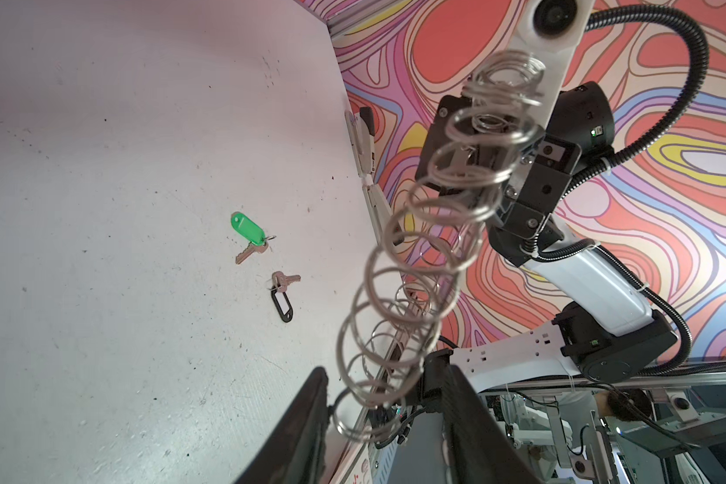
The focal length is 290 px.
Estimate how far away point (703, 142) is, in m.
0.61
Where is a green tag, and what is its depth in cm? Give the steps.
Pixel: (245, 227)
Endpoints: (231, 216), (264, 241)
Apparent size = √((264 − 231)² + (241 − 216)²) = 41 px
True size ≈ 4.8 cm
Distance = focal length × true size ÷ apparent size = 290 × 4.8 ÷ 41 = 34.0 cm
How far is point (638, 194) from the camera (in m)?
0.66
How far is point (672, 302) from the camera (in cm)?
68.6
